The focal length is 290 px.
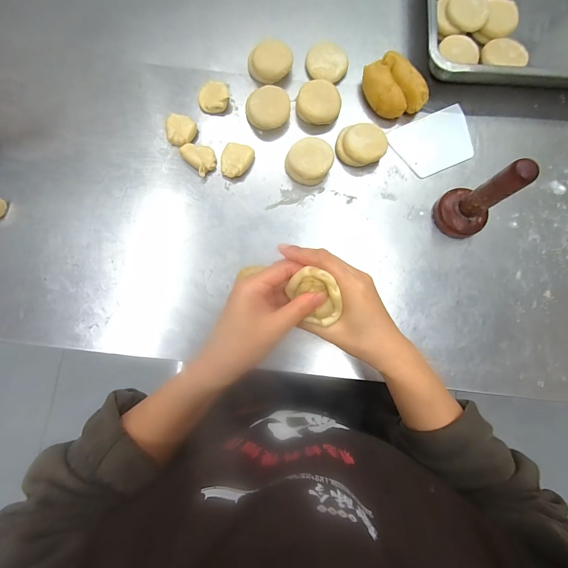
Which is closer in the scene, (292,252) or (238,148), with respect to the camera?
(292,252)

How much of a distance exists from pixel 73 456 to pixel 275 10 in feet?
2.166

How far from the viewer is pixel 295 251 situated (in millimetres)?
256

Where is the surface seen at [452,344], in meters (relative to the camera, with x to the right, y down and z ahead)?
(0.231, 0.083, 0.393)

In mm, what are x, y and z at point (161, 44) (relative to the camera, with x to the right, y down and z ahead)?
(-197, -387, 464)

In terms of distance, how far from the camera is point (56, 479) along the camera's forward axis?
0.233 m

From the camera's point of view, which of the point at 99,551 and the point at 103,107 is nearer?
the point at 99,551

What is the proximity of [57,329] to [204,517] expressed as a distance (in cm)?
33.8

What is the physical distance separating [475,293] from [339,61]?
0.400 meters

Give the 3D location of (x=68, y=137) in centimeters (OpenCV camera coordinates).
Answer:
(-32.0, -21.7, 42.6)

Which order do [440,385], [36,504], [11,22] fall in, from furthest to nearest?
[11,22], [440,385], [36,504]

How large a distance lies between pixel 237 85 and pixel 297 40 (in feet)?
0.396

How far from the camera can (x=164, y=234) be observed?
407 millimetres

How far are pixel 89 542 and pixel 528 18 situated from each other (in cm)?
85.5

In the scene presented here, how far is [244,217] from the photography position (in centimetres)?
41.4

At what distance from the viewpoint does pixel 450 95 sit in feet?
1.471

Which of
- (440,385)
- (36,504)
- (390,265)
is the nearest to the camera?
(36,504)

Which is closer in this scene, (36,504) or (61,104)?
(36,504)

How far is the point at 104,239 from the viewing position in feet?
1.329

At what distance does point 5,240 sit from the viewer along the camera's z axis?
0.413 m

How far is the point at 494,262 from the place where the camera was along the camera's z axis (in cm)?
41.3

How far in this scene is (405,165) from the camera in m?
0.432

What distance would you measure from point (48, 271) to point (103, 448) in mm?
279
